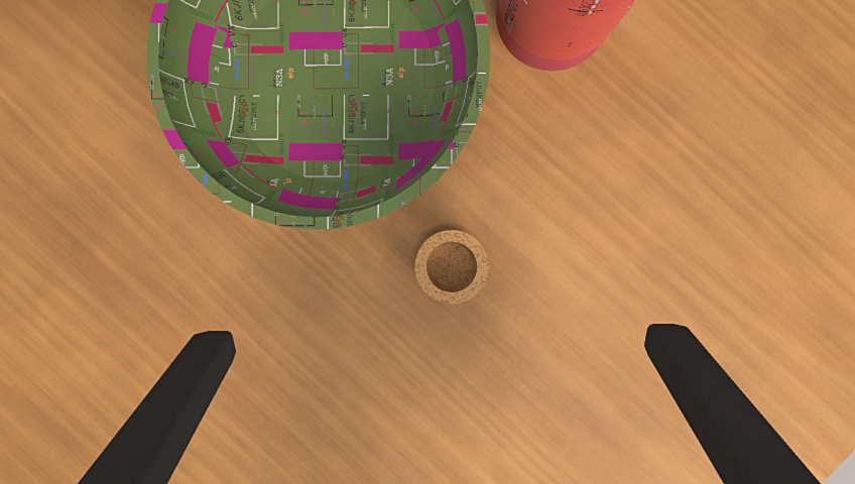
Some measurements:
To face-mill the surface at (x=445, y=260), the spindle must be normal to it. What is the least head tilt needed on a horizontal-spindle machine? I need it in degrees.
~90 deg
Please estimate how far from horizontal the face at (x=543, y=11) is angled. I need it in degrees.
~90 deg
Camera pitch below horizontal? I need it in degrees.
~88 deg
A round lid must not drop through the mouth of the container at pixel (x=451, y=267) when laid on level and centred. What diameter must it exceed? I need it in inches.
~0.8 inches
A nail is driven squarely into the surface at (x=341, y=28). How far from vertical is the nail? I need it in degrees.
~0 deg
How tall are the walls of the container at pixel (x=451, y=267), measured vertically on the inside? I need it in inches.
~0.6 inches
